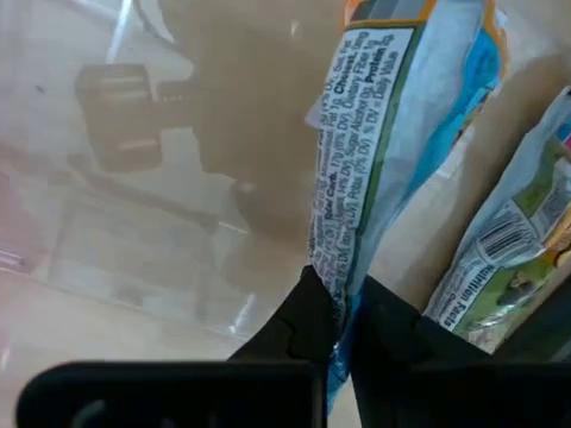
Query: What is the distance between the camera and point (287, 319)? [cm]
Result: It's 7.2 cm away.
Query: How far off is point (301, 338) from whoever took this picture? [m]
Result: Somewhere near 0.064 m.
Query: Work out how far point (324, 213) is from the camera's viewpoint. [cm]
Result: 7.8 cm from the camera.
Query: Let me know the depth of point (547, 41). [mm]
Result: Depth: 106 mm.
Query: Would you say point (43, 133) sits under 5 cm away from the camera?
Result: no
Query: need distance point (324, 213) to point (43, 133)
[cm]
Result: It comes to 8.2 cm.
